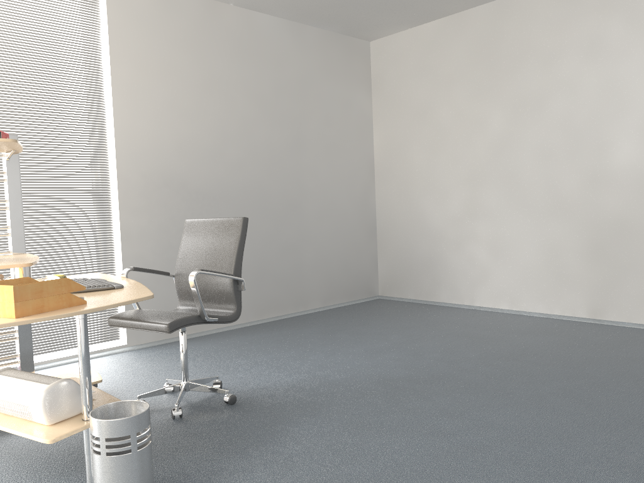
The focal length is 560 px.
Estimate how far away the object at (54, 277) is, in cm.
321.0
